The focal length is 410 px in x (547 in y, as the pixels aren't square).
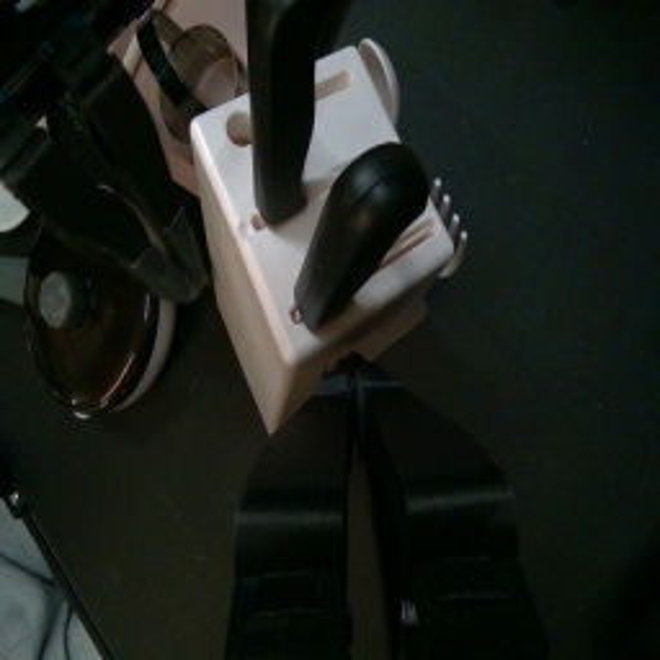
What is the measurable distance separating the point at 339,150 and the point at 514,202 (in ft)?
0.416

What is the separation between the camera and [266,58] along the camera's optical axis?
0.082 meters

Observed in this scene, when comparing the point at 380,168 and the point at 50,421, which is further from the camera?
the point at 50,421

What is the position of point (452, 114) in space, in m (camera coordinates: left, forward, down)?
(-0.068, 0.226, -0.090)

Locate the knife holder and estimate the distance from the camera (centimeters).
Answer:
(292, 261), 12.0 centimeters

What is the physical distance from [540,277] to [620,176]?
0.052 metres

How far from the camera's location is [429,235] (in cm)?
13.3

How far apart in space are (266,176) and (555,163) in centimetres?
17.2

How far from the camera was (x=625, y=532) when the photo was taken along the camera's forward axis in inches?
7.57

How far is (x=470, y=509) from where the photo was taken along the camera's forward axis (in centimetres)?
7.2

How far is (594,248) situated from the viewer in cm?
20.2

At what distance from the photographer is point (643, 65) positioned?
20.0 centimetres

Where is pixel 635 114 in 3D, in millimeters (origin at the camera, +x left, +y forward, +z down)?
(-151, 199, -80)

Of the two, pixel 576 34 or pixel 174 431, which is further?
pixel 174 431

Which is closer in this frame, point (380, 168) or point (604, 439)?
point (380, 168)

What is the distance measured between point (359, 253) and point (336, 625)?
0.050m

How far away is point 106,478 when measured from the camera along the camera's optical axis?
0.960ft

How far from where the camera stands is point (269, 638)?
6.6cm
